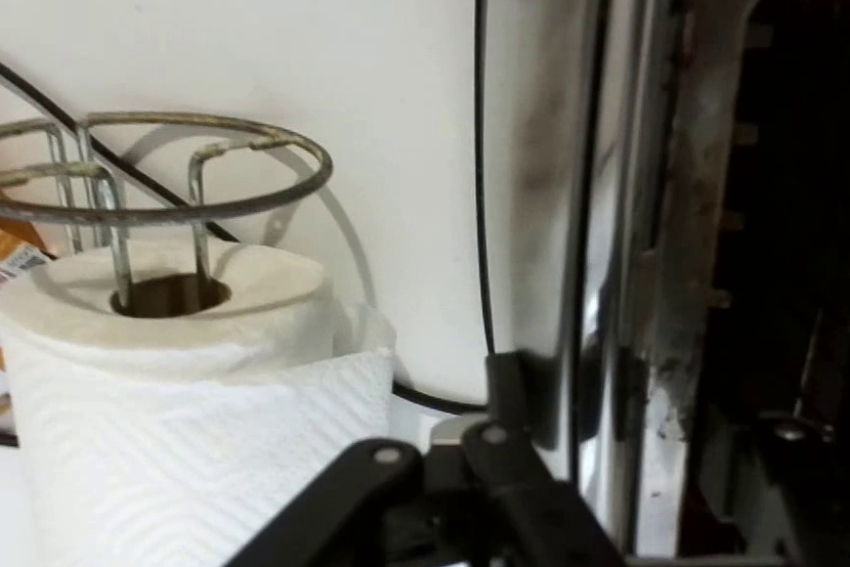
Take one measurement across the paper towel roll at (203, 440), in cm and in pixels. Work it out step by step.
Physical size ~ 13.5 cm
Endpoints: (28, 472), (387, 408)
Apparent size = sqrt((387 - 28)**2 + (472 - 408)**2) = 365 px
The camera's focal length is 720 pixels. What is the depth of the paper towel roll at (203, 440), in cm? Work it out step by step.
Depth = focal length * physical size / apparent size = 720 * 13.5 / 365 = 26.6 cm
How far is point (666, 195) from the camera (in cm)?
12.8
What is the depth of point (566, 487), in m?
0.104
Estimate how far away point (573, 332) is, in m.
0.140
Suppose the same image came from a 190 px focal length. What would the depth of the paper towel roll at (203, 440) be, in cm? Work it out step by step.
Depth = focal length * physical size / apparent size = 190 * 13.5 / 365 = 7.0 cm
